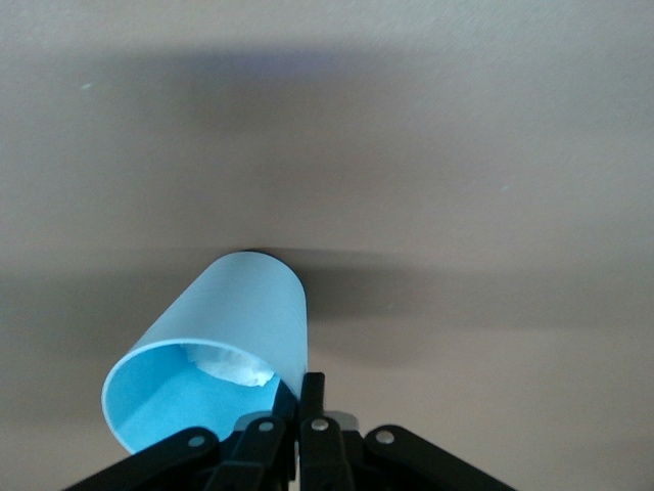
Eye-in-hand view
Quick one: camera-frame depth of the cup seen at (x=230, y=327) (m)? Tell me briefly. 0.139 meters, roughly.
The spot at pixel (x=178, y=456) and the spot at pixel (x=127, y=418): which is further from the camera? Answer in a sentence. The spot at pixel (x=127, y=418) is the more distant one.
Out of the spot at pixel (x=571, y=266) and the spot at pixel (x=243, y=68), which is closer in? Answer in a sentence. That's the spot at pixel (x=243, y=68).
